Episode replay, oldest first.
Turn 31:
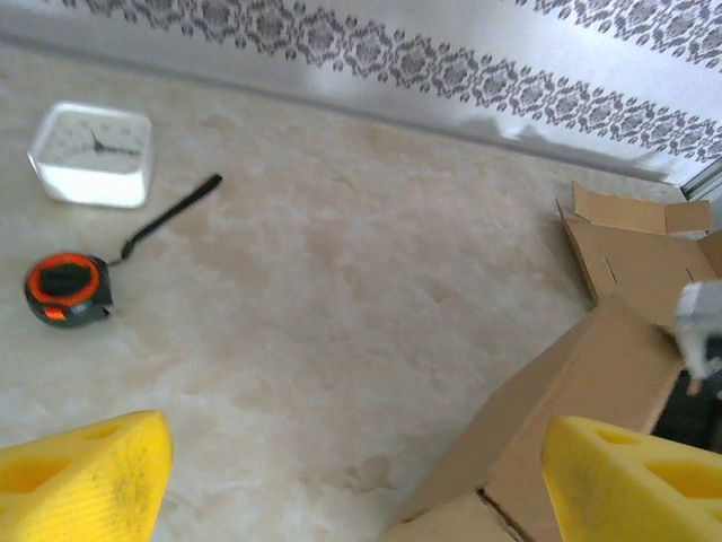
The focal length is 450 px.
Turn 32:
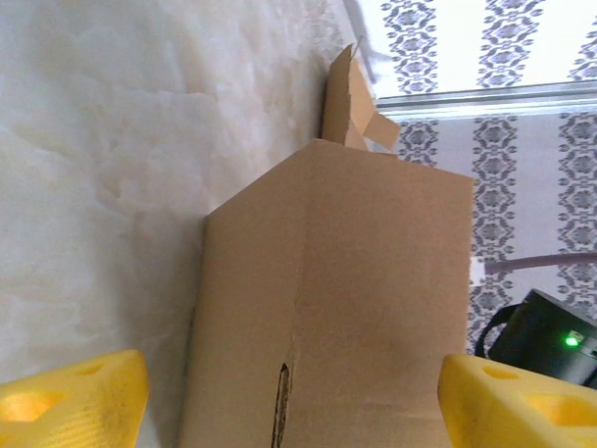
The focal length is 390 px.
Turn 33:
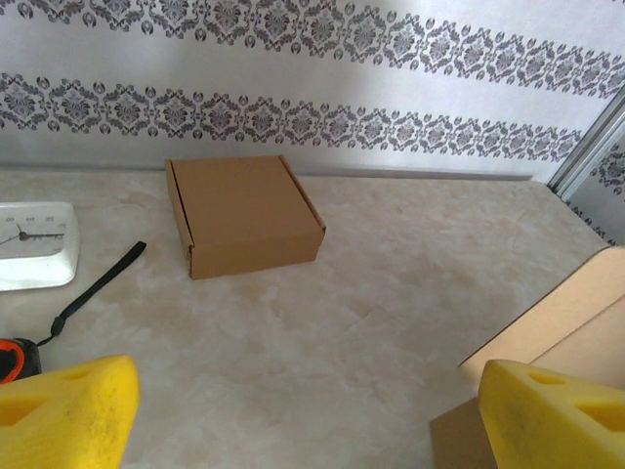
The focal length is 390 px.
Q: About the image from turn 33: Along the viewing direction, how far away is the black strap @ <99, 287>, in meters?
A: 0.379
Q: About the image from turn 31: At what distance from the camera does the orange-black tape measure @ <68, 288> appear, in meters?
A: 0.322
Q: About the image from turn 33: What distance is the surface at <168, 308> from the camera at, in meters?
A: 0.382
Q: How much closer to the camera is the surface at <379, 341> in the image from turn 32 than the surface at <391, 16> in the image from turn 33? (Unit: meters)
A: 0.393
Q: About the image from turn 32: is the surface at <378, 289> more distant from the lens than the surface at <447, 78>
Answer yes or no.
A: no
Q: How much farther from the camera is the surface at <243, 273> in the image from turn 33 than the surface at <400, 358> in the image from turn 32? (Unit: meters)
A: 0.331
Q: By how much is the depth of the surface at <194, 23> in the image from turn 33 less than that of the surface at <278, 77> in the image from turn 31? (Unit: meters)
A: 0.108
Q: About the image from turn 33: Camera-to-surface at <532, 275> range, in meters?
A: 0.540
